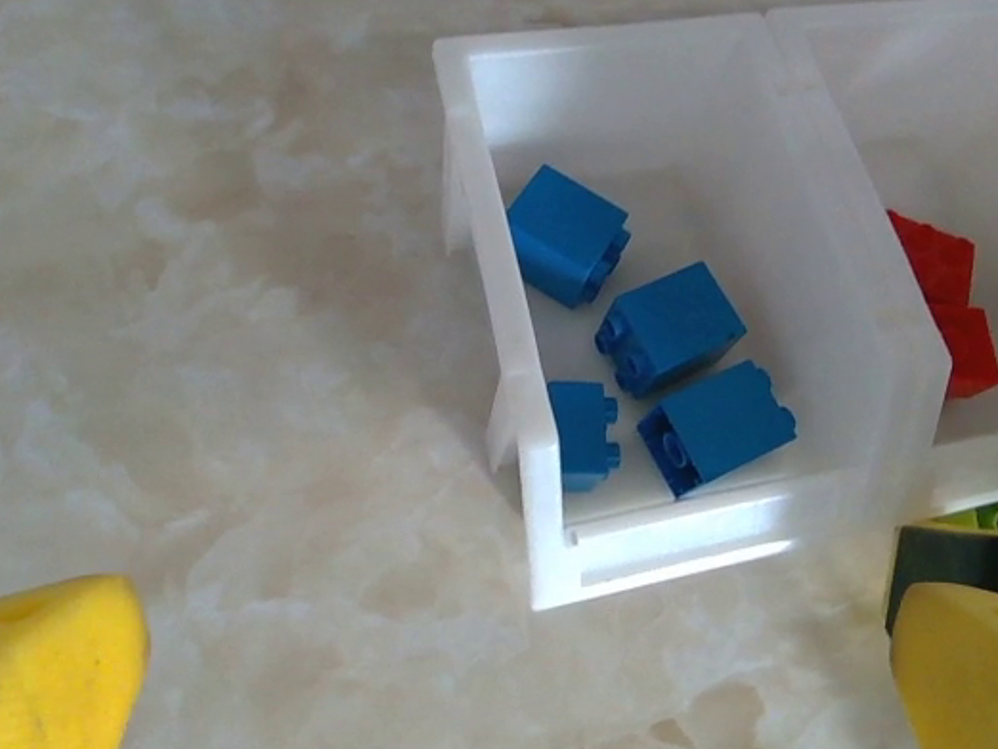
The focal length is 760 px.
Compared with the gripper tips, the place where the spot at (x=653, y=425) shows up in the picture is higher.
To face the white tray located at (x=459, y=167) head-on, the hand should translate 1.9 cm left and 1.9 cm up.
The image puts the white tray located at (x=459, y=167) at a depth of 23.3 cm.
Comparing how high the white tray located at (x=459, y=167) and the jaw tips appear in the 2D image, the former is higher.
